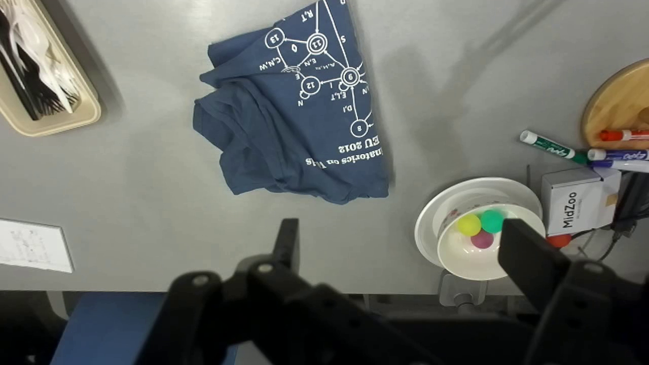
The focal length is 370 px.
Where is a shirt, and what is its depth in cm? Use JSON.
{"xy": [324, 116], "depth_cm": 55.6}
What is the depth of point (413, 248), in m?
0.742
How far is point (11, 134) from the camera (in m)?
0.635
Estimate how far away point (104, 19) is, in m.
0.527
